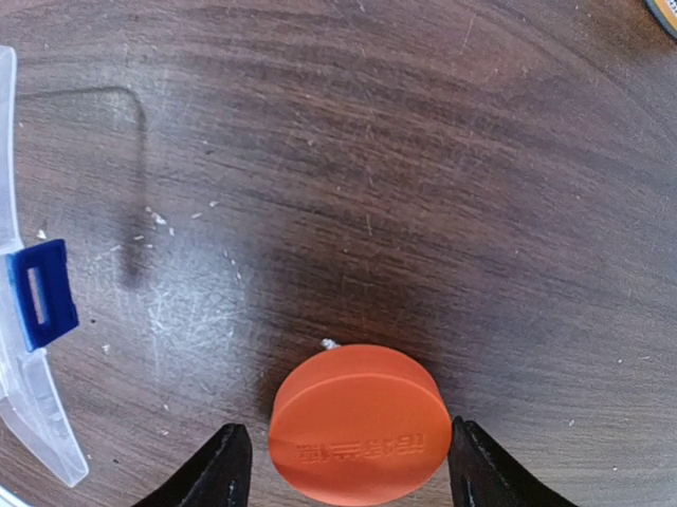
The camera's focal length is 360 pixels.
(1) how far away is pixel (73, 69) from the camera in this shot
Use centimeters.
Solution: Around 8.0 centimeters.
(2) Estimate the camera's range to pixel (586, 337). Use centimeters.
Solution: Around 10.3 centimeters.
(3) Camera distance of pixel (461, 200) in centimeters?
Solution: Around 9.3 centimeters.
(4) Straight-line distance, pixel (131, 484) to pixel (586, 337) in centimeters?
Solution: Around 18.9 centimeters.
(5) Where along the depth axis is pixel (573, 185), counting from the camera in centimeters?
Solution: Around 9.3 centimeters.
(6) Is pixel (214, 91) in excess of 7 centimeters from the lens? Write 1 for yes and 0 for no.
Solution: 1
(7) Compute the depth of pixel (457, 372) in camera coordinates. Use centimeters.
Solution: Around 10.3 centimeters.
